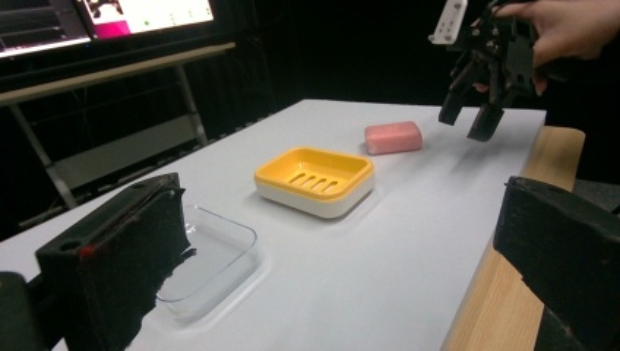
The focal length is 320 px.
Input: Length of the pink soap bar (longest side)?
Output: 78 mm
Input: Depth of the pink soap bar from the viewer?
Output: 445 mm
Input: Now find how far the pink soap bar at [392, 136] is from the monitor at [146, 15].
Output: 1750 mm
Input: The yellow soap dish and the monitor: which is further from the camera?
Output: the monitor
